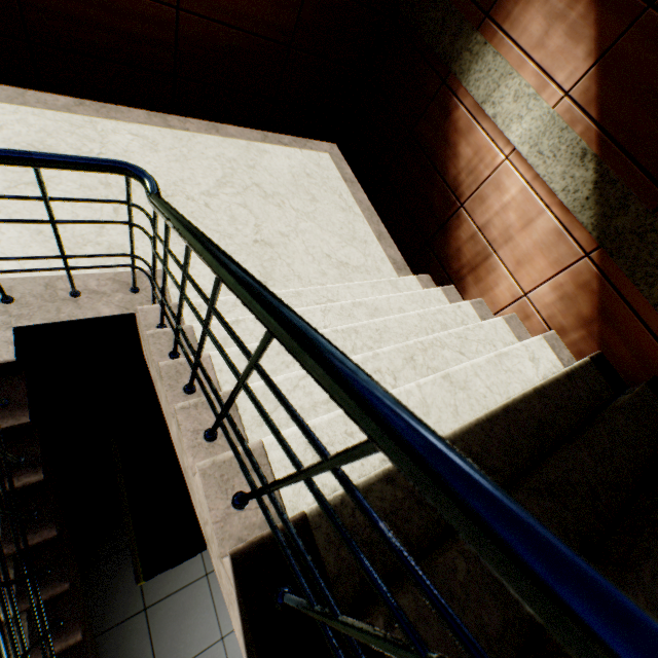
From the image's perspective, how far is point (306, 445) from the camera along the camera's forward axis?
4.26ft

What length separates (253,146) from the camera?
358 cm

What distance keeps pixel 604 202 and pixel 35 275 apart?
3.66 meters

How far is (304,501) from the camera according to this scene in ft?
3.92

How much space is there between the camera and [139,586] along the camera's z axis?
2799mm

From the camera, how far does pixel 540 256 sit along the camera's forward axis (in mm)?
2582

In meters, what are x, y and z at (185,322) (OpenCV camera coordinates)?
(-0.91, -0.04, 2.08)

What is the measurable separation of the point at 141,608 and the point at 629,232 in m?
4.61

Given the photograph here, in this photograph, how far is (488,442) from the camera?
1475 mm

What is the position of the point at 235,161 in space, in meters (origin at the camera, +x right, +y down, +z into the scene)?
(-0.94, -1.69, 3.33)

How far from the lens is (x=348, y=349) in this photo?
2074 mm

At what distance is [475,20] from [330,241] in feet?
6.94

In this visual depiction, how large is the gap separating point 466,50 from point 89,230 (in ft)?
10.8

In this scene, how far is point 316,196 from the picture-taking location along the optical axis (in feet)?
11.8

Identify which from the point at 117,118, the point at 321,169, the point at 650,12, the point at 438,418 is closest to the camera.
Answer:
the point at 438,418

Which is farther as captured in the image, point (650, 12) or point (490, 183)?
point (490, 183)

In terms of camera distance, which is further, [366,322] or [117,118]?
[117,118]

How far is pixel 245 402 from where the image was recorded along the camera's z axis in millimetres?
1457

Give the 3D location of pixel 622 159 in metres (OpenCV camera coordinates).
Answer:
(1.88, -1.08, 2.10)

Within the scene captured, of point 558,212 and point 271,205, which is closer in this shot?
point 558,212

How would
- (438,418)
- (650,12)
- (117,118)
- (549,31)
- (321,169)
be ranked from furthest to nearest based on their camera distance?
1. (321,169)
2. (117,118)
3. (549,31)
4. (650,12)
5. (438,418)

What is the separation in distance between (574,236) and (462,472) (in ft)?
9.04

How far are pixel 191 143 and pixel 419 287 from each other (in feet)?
8.64
